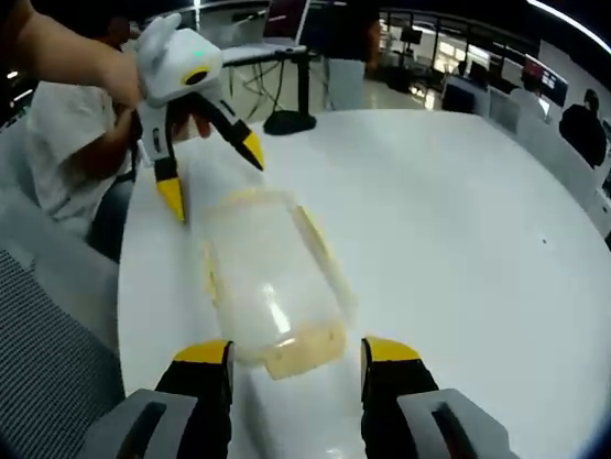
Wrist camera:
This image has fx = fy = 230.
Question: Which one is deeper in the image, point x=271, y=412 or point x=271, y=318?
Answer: point x=271, y=318

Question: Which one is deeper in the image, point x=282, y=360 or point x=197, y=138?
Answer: point x=197, y=138

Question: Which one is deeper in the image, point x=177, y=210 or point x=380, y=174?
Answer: point x=380, y=174

